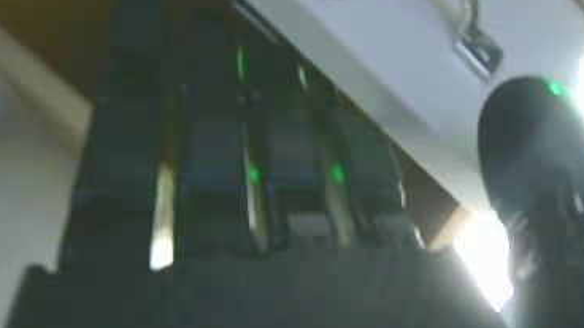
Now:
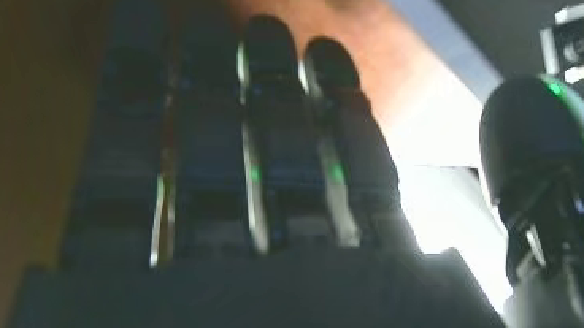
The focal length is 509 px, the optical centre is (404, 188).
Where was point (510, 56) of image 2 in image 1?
out of view
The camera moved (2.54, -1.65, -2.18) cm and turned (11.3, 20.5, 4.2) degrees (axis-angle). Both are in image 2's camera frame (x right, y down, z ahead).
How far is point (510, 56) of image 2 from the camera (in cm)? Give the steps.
Match in image 1: out of view, so can't triangulate
Depth: about 85.3 cm
